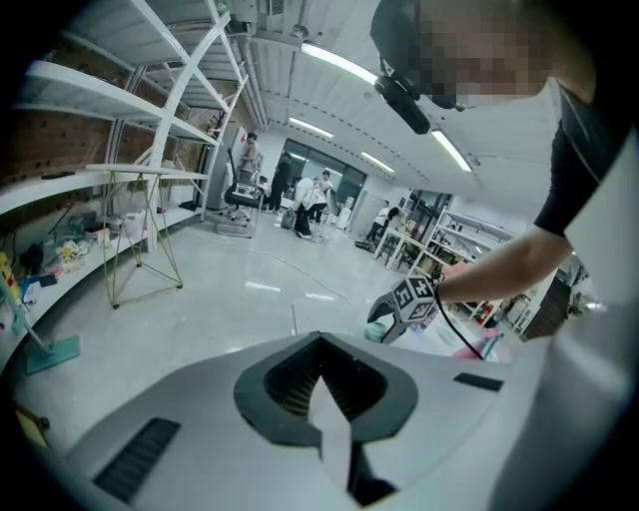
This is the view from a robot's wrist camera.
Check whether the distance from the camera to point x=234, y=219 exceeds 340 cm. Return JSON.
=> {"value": false}
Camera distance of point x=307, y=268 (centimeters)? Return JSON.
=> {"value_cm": 162.4}
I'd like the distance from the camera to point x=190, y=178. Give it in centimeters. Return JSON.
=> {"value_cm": 113.3}
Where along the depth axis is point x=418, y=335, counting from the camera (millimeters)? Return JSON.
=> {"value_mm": 445}
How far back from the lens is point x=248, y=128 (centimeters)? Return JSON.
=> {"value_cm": 337.6}
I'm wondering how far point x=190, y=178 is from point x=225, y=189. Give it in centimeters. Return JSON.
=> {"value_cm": 119.1}
